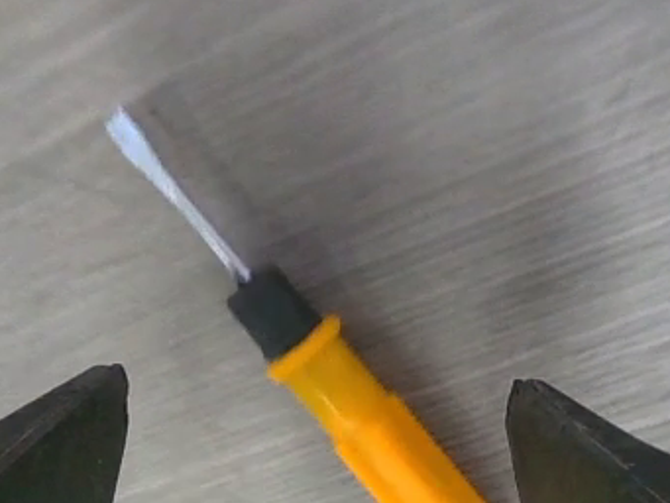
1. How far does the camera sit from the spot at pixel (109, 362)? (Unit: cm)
~18.3 cm
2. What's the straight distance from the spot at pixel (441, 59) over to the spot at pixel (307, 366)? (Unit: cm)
~6.8 cm
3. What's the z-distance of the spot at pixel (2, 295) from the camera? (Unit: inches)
~7.3 in
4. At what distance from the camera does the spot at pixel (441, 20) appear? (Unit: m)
~0.153 m
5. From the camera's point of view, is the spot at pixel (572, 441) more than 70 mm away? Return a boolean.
true
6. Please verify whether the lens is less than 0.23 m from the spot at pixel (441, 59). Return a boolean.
true
